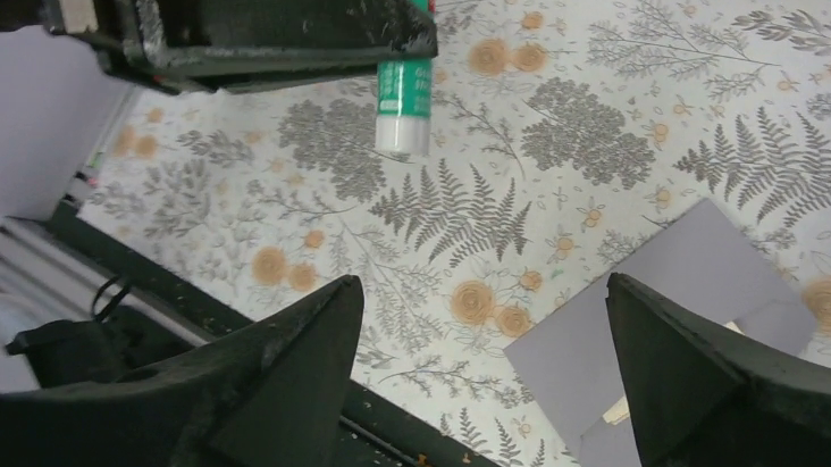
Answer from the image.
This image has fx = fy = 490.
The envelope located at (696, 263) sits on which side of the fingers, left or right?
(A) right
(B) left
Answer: A
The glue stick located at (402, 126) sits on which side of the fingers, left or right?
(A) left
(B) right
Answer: A
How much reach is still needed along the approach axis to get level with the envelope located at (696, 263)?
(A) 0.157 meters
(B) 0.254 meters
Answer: A
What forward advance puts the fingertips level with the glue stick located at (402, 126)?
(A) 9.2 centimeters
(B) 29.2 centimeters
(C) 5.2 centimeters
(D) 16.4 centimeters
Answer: C
